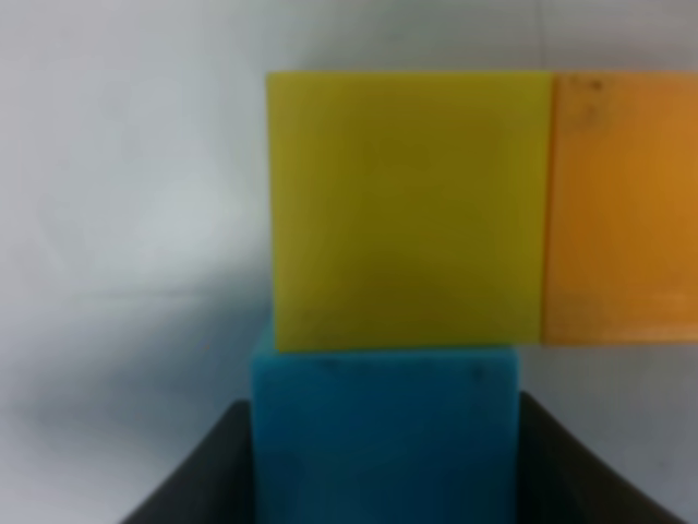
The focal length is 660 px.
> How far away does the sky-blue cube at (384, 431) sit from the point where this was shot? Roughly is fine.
0.10m.
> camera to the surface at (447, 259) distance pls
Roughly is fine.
0.10m.
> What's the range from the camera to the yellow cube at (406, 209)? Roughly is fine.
0.09m.
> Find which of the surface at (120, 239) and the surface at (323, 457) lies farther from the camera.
The surface at (120, 239).
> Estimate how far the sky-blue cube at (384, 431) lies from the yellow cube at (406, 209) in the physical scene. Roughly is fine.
0.03m.
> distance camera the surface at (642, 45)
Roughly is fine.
0.13m.
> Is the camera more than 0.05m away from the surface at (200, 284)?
Yes.
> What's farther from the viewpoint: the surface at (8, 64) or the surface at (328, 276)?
The surface at (8, 64).
